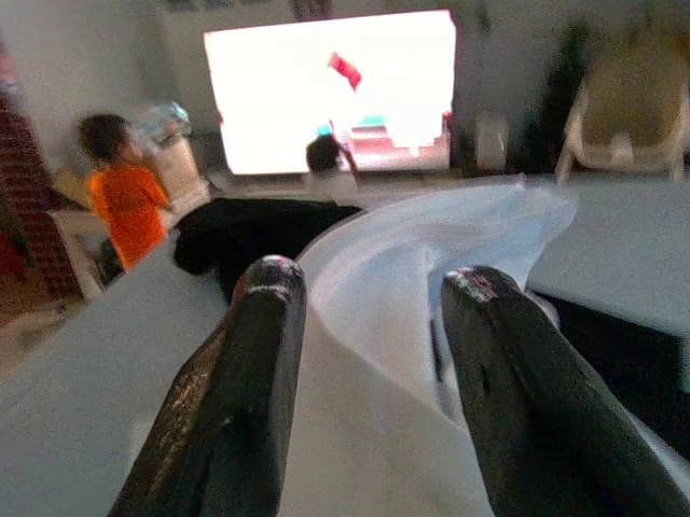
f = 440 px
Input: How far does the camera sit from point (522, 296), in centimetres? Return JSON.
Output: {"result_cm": 7.9}
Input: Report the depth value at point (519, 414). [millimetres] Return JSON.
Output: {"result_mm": 64}
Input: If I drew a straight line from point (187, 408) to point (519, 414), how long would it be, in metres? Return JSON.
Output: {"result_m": 0.047}
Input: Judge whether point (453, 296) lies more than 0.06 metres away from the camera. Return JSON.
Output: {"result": true}
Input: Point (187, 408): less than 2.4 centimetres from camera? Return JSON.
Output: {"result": false}
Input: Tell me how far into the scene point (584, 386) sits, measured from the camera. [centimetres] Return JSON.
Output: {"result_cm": 6.1}
